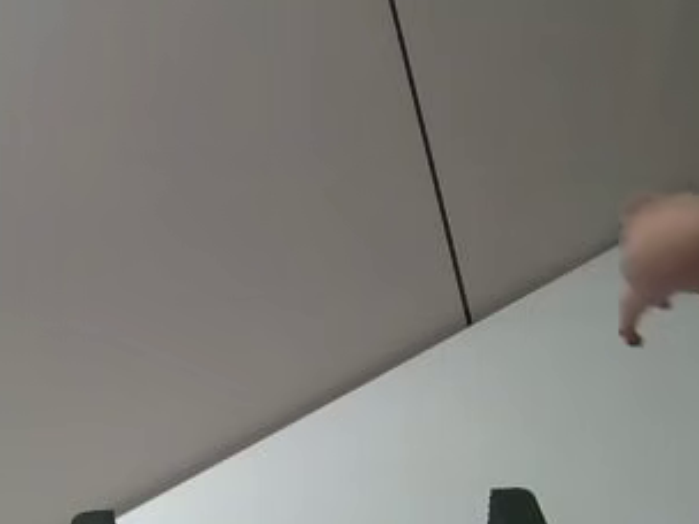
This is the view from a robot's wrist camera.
is the camera less than 1 meter away from the spot at (488,28)

Yep

Check whether the distance from the camera to the spot at (155,304) exceeds 0.25 meters.

Yep

Please determine how far apart the spot at (334,49) and the spot at (125,221) are. In metres, please. Number only.

0.174

How far does the spot at (334,49) lie from the point of view of this shot, in metres? Number only.

0.573

depth from camera for the spot at (346,421)
In metres, please. Number only.

0.580

Distance of the spot at (125,221) from the lens, in metres? Number only.

0.514

Tell me the distance between the camera and the spot at (198,440). In metres, please. Number only.

0.565

